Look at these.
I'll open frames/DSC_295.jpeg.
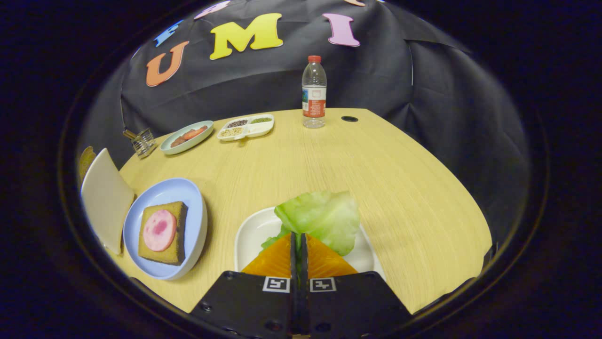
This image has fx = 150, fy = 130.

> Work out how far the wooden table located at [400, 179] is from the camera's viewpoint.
0.231 m
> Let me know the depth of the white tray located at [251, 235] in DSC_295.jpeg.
0.156 m
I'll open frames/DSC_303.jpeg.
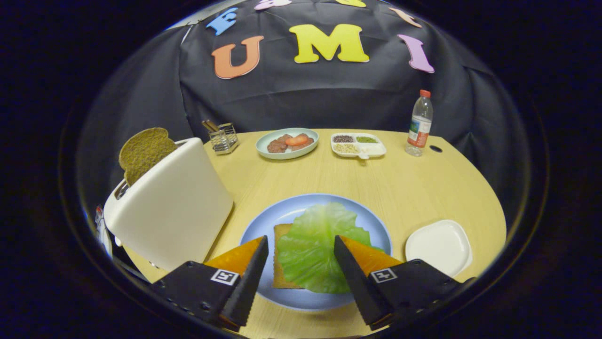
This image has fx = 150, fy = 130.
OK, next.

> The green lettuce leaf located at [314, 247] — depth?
0.155 m
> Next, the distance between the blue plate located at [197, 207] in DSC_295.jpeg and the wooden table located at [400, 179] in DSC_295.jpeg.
0.332 m
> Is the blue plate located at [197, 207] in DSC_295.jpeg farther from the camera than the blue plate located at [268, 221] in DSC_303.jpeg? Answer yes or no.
no
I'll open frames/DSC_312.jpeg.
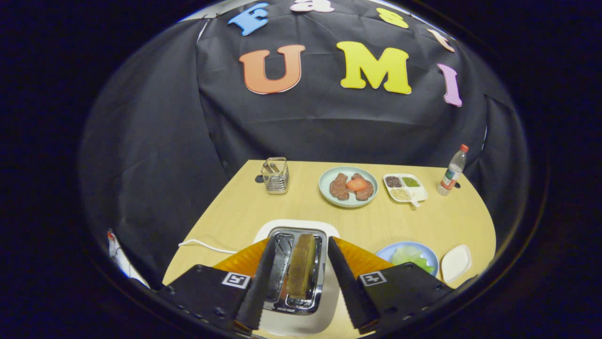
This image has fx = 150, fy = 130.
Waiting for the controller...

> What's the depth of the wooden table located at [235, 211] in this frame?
0.422 m
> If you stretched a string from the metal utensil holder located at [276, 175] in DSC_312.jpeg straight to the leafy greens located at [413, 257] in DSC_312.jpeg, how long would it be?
0.456 m
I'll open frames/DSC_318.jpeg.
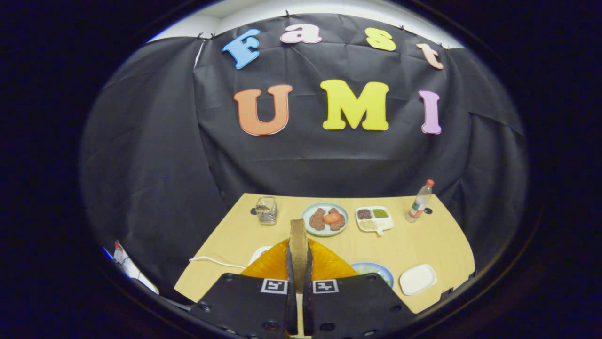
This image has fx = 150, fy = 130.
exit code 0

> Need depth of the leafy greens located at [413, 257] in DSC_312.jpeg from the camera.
0.224 m
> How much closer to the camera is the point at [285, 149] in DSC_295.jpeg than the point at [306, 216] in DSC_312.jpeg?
0.089 m
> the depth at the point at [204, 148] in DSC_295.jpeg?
0.340 m
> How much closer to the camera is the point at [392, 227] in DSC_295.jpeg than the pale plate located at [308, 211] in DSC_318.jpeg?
0.492 m
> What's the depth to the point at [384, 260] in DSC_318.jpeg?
0.373 m
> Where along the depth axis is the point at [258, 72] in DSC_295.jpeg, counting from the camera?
0.516 m
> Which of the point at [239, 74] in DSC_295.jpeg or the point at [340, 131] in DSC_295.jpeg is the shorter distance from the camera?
the point at [340, 131] in DSC_295.jpeg
